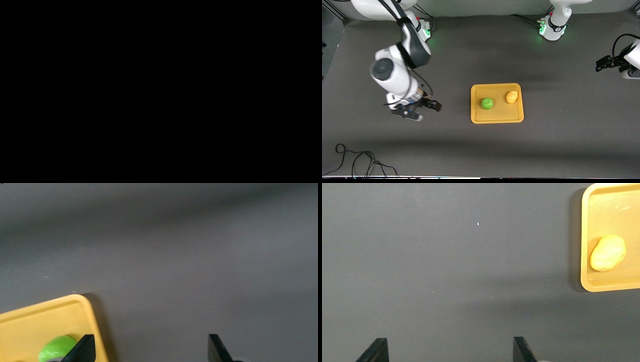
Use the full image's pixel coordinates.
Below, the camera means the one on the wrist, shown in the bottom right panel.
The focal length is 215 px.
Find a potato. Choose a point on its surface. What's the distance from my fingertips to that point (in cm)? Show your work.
Where the fingertips would meet: at (451, 351), depth ~ 16.4 cm
Potato: at (608, 252), depth ~ 50.6 cm
Ahead = object depth - fingertip depth = 50.6 - 16.4 = 34.2 cm
Right of the fingertips ~ 35.2 cm
Down from the fingertips ~ -10.4 cm
Straight-line distance = sqrt(ahead**2 + right**2 + down**2) = sqrt(34.2**2 + 35.2**2 + (-10.4)**2) = 50.2 cm
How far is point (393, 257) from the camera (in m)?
0.562
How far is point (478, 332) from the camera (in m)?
0.602
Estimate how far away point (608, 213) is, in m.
0.523
